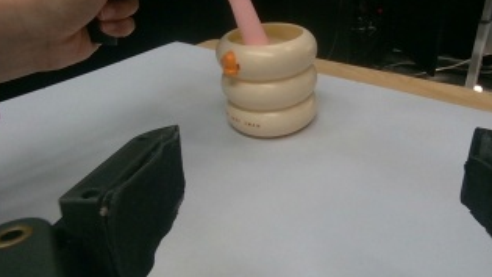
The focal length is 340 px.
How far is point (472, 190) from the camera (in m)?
0.089
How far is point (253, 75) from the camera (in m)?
0.316
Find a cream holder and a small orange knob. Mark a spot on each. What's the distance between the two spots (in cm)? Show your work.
Cream holder: at (269, 71), depth ≈ 31.4 cm
Small orange knob: at (227, 60), depth ≈ 31.6 cm
Gap in the image plane ≈ 4.1 cm
Depth gap = 31.6 − 31.4 = 0.2 cm
Distance = √(gap in the image plane² + depth gap²) = √(4.1² + 0.2²) = 4.1 cm
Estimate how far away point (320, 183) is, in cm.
29.3
